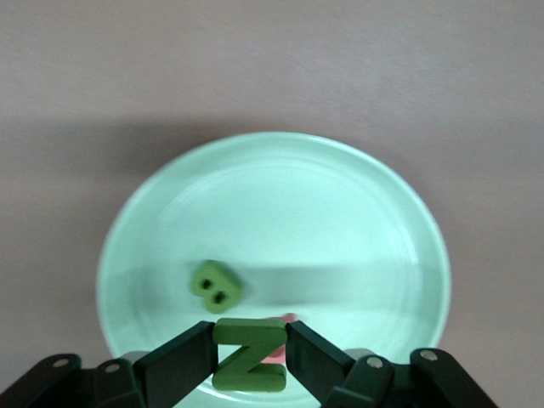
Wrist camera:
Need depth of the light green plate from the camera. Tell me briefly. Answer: Maybe 19.4 centimeters.
